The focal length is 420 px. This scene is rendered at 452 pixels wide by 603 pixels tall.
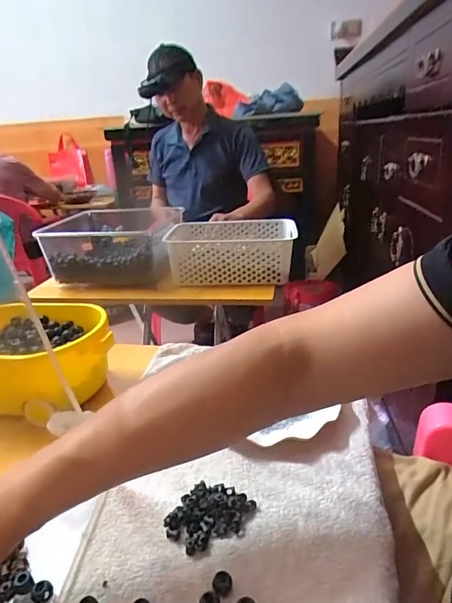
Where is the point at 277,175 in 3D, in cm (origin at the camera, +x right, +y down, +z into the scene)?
(24.2, -58.8, 197.4)

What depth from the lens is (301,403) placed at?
0.338m

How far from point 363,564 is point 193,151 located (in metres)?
1.513

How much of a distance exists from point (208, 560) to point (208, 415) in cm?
12.9

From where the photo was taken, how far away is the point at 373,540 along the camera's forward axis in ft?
1.191

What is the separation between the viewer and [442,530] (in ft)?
1.372

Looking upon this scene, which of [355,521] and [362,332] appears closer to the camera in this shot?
[362,332]

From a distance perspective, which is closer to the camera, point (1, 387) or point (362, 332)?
point (362, 332)

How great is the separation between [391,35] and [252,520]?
1.187 metres

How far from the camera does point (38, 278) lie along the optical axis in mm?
1949

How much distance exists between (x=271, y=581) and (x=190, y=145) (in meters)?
1.507

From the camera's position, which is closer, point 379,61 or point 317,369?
point 317,369

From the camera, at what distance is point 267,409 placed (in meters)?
0.338

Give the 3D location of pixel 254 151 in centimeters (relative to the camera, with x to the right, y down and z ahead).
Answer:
(12.6, -66.3, 187.1)

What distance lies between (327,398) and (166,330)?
140.4cm

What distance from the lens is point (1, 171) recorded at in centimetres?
168.5

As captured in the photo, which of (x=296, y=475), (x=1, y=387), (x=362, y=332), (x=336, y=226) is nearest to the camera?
(x=362, y=332)

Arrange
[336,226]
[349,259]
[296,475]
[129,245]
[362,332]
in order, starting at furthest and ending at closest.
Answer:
1. [336,226]
2. [349,259]
3. [129,245]
4. [296,475]
5. [362,332]

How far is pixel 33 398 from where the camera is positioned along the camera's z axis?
1.698 ft

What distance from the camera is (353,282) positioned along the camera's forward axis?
1760mm

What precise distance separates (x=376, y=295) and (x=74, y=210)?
198.4cm

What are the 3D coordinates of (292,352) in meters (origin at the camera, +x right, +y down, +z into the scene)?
(0.052, 0.039, 0.330)

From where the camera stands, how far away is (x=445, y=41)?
721 mm
